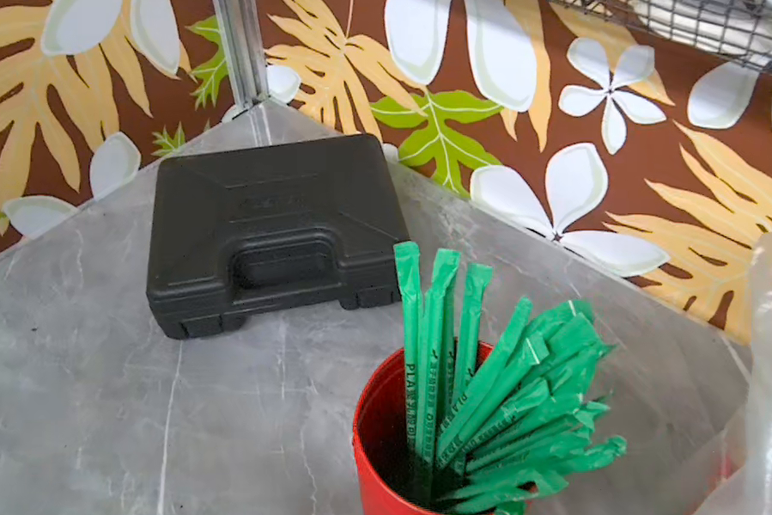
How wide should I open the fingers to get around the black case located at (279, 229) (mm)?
Something like 226 millimetres.

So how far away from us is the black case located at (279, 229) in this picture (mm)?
526 millimetres or so.

